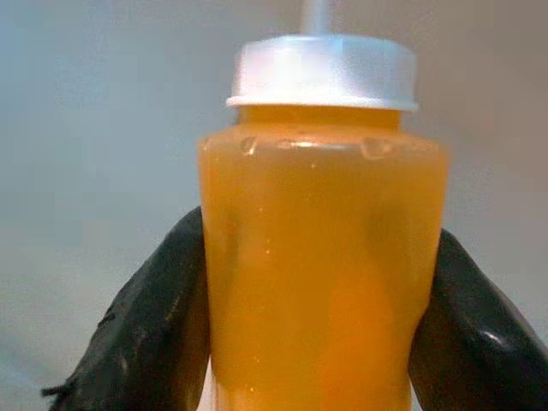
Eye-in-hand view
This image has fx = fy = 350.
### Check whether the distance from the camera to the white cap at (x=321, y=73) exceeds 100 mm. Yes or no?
No.

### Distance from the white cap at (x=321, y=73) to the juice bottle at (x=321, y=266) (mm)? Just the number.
35

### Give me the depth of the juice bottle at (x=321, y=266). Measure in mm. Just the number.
61

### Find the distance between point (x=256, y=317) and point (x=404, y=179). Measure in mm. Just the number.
37

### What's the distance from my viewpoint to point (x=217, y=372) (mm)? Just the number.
75

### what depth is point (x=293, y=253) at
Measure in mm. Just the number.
61

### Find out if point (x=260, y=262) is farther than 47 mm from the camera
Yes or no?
Yes.

